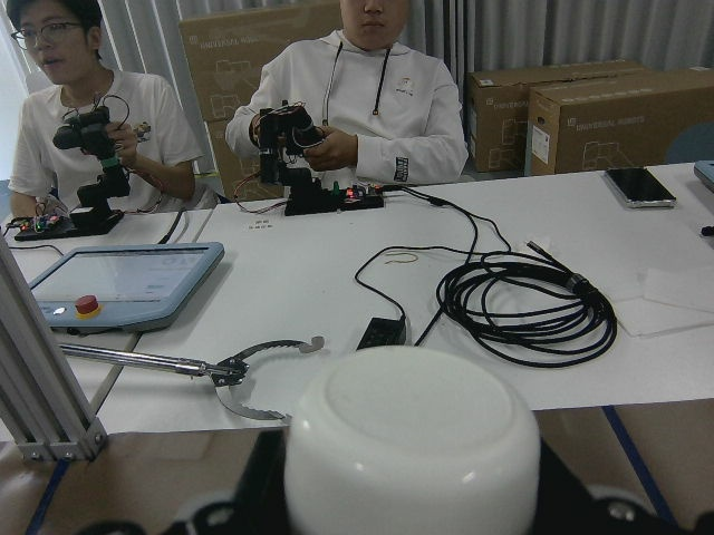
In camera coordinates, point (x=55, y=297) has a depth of 79 cm.
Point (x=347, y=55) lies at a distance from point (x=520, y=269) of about 78 cm.
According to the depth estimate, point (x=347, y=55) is 127 cm from the camera.
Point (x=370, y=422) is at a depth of 11 cm.
